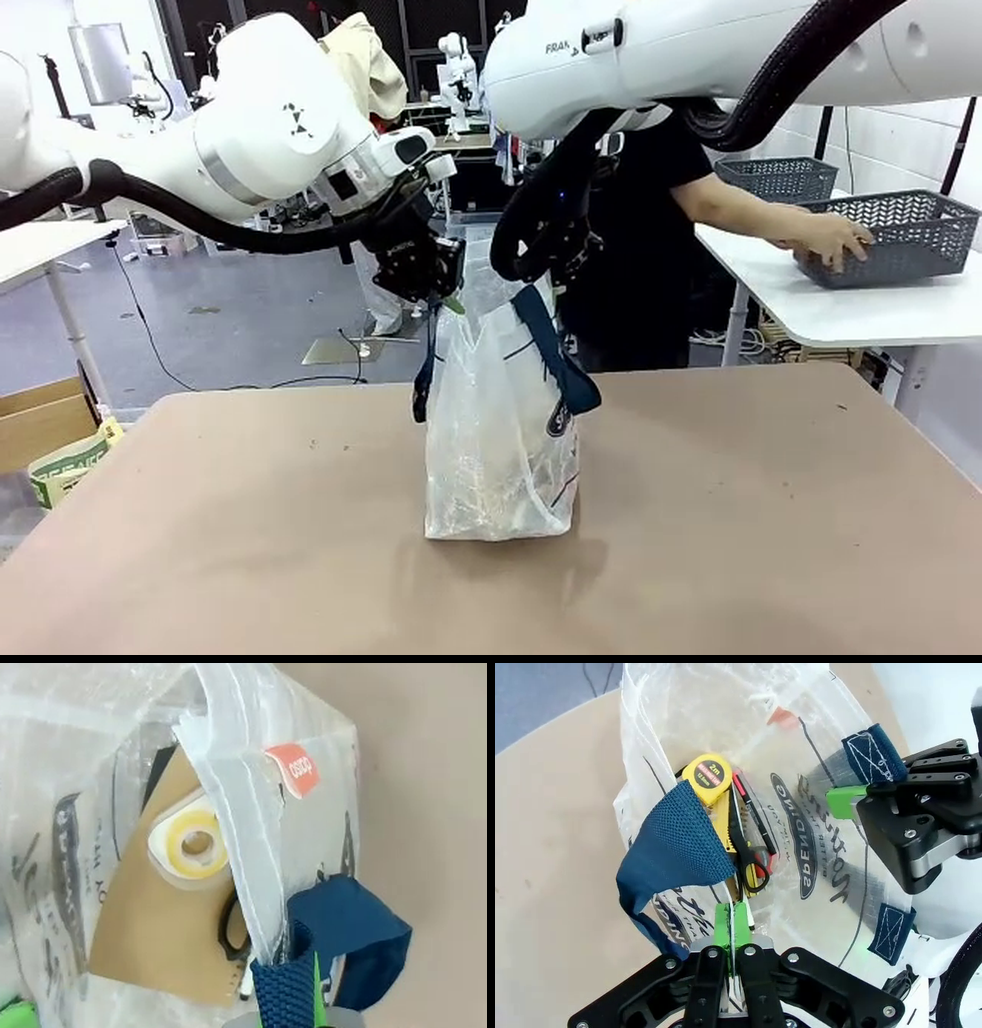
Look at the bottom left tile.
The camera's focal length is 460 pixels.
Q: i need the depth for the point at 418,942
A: ~393mm
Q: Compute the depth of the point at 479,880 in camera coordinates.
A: ~368mm
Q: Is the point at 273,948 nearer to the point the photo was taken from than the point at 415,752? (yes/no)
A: yes
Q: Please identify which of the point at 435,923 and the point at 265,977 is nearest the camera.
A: the point at 265,977
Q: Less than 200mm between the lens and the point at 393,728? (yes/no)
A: no
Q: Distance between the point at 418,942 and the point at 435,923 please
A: ~24mm
